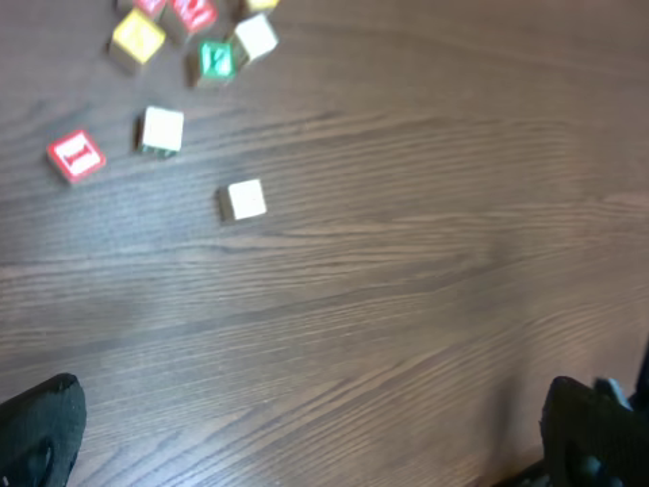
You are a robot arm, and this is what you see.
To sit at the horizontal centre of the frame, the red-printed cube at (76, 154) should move right.
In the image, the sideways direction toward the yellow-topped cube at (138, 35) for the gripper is left.
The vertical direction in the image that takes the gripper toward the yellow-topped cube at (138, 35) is up.
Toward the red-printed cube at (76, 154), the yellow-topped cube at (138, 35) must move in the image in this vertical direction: down.
